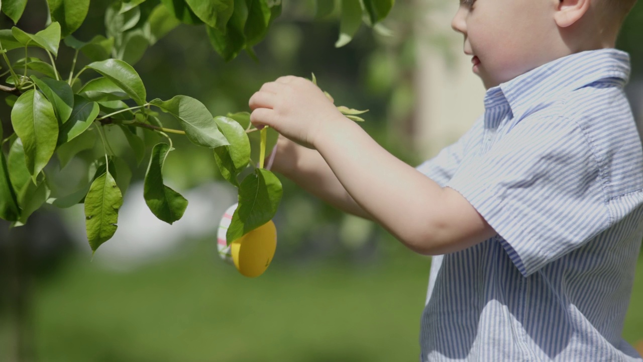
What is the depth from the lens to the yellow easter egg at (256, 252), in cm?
163.1
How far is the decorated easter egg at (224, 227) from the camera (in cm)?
165.3
